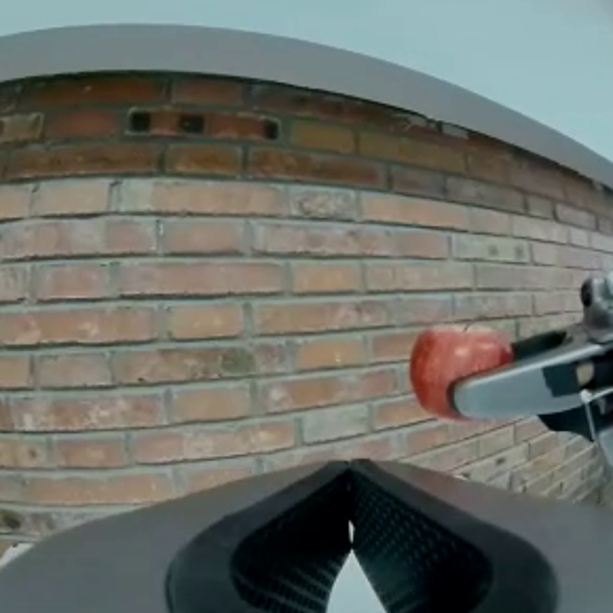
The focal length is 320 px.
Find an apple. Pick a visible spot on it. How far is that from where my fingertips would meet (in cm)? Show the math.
Where the fingertips would meet: pixel (370, 463), depth ≈ 11.0 cm
Apple: pixel (453, 370), depth ≈ 20.6 cm
Ahead = object depth − fingertip depth = 20.6 − 11.0 = 9.6 cm
Right of the fingertips ≈ 6.2 cm
Down from the fingertips ≈ -1.7 cm
Straight-line distance = √(ahead² + right² + down²) = √(9.6² + 6.2² + (-1.7)²) = 11.6 cm
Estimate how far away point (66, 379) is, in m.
0.342
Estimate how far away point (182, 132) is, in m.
0.391
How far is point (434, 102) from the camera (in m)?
0.457
